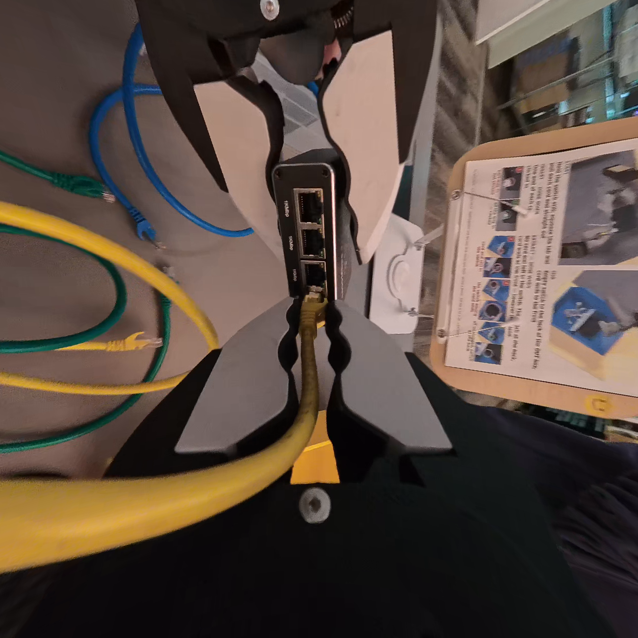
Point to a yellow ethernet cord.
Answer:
(309, 352)

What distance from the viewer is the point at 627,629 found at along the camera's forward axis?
11.30 inches

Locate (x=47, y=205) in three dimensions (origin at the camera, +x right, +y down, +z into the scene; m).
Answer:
(-0.212, -0.089, 0.209)

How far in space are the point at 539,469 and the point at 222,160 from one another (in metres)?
0.606

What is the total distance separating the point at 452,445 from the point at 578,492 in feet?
1.737

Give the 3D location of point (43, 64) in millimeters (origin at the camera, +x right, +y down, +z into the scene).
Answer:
(-207, -191, 201)

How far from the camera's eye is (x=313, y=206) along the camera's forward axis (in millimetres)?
121

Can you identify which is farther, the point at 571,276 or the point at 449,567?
the point at 571,276

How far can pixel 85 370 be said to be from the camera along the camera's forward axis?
9.15 inches

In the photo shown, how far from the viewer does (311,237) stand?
130mm

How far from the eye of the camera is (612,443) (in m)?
0.410

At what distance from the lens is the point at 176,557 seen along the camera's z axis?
4.4 centimetres

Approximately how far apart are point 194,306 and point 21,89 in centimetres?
23.8

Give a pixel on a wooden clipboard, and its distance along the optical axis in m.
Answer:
(532, 387), 0.340 m

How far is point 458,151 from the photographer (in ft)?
7.549

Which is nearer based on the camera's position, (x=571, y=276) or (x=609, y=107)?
(x=571, y=276)

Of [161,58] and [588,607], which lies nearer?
[588,607]

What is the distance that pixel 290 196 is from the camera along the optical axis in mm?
118

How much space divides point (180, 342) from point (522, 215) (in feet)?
1.447
